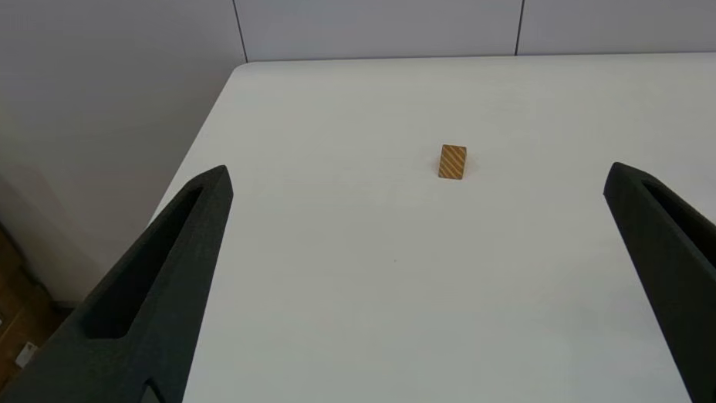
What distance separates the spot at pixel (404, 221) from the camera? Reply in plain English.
From the lens, the spot at pixel (404, 221) is about 18.4 inches away.
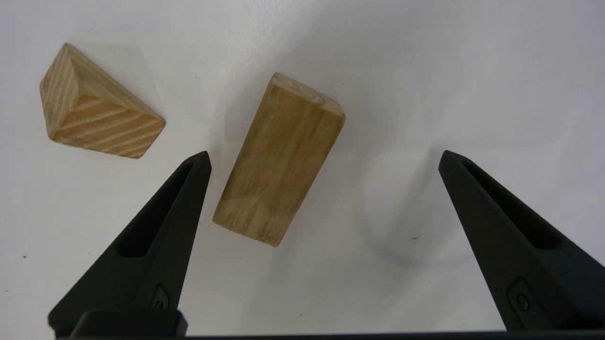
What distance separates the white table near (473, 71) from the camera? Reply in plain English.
From the lens, the white table near (473, 71) is about 4.9 inches away.
